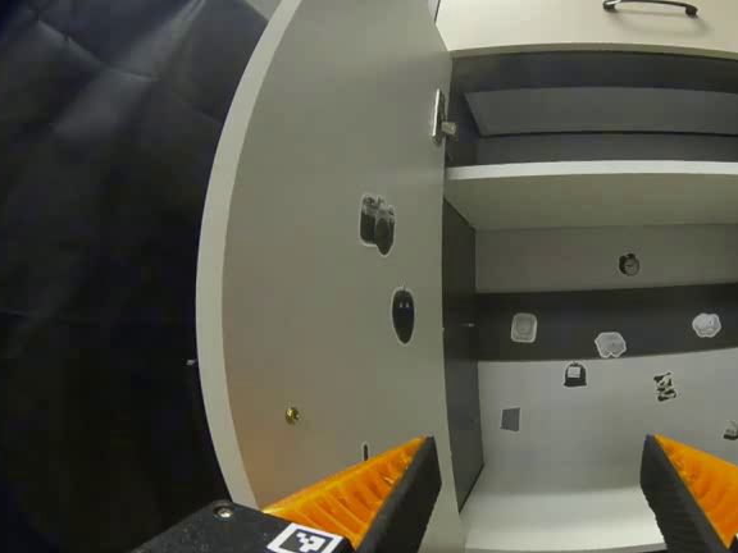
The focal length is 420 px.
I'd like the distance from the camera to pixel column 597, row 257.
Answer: approx. 518 mm
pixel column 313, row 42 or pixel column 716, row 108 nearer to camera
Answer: pixel column 313, row 42
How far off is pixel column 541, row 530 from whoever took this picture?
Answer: approx. 365 mm
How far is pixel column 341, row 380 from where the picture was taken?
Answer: approx. 204 mm
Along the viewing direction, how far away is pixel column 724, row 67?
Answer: approx. 271 mm
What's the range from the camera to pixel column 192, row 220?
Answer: approx. 648 mm
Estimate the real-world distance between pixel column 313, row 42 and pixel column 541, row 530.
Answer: approx. 543 mm
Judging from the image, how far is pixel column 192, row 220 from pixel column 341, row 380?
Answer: approx. 554 mm
